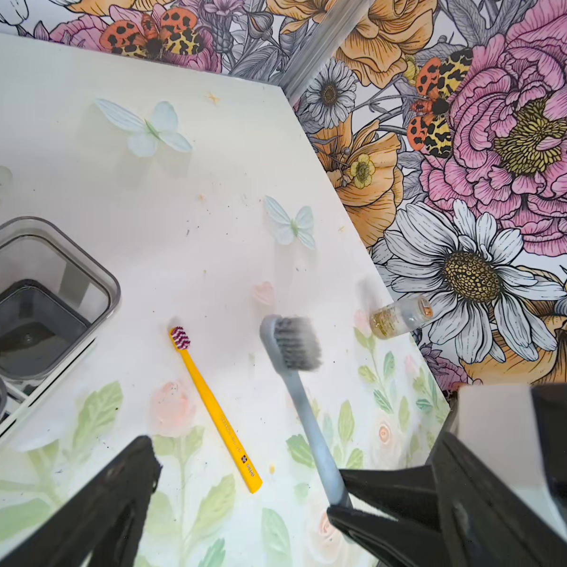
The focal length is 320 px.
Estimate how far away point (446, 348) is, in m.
0.669
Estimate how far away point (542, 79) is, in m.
0.462
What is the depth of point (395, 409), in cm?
51.7
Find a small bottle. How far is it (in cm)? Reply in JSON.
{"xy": [403, 315], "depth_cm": 52.0}
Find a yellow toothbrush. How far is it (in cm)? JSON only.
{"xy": [179, 337], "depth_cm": 33.0}
